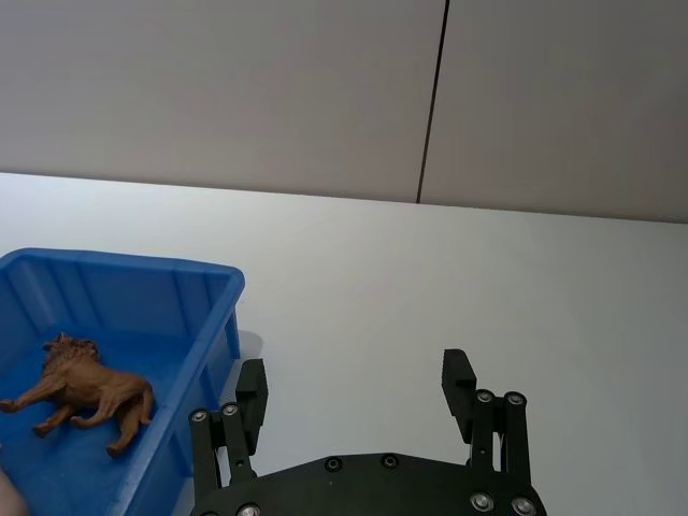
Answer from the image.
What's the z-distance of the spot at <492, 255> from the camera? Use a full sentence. The depth of the spot at <492, 255> is 46.1 cm.
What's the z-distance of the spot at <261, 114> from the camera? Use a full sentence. The depth of the spot at <261, 114> is 51.5 cm.
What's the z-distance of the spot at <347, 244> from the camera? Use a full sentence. The depth of the spot at <347, 244> is 47.0 cm.
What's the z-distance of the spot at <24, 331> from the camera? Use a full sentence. The depth of the spot at <24, 331> is 32.1 cm.
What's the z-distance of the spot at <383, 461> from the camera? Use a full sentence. The depth of the spot at <383, 461> is 11.2 cm.
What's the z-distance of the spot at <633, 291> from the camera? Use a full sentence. The depth of the spot at <633, 291> is 41.9 cm.
